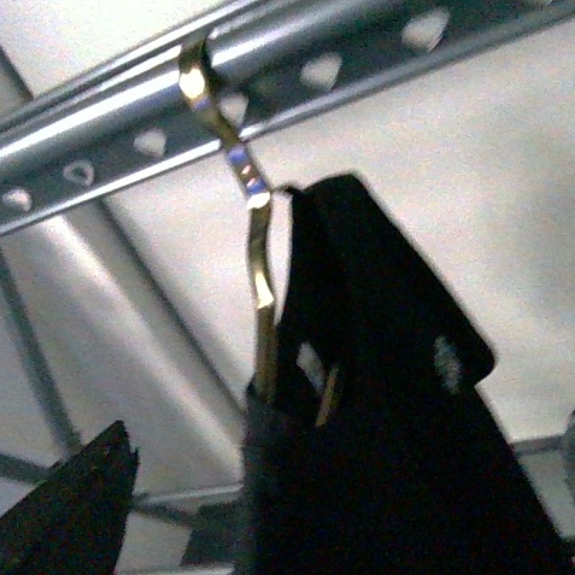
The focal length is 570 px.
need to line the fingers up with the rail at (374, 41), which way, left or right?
Hmm, right.
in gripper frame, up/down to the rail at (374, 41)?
Around 4.4 centimetres up, I think.
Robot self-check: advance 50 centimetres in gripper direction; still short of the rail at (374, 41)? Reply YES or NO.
NO
